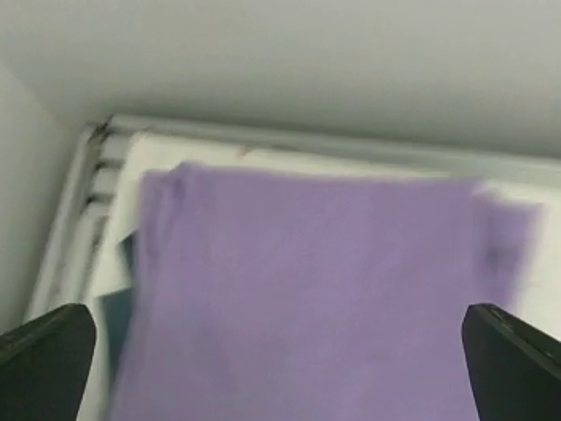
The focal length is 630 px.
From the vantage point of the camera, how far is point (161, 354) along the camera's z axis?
393 millimetres

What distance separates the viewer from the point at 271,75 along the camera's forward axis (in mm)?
458

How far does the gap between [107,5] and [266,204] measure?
166mm

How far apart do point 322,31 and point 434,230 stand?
0.144 meters

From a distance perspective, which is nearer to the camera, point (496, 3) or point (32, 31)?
point (496, 3)

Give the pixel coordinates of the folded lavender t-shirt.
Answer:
(313,369)

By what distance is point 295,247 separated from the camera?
40.1cm

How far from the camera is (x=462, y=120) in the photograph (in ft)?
1.525

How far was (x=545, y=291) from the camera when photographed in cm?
42.5

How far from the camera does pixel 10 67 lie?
51.3 cm

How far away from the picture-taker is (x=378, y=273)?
1.265ft

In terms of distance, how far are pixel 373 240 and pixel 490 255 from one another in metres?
0.072

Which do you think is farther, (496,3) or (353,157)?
(353,157)

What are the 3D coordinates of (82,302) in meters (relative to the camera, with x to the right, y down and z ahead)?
(-0.144, 0.066, 0.457)

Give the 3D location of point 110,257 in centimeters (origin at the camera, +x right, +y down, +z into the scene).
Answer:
(-12.0, 3.3, 44.9)

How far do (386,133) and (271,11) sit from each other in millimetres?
148

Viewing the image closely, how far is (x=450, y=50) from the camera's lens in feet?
1.311

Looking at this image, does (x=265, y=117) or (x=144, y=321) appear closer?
(x=144, y=321)
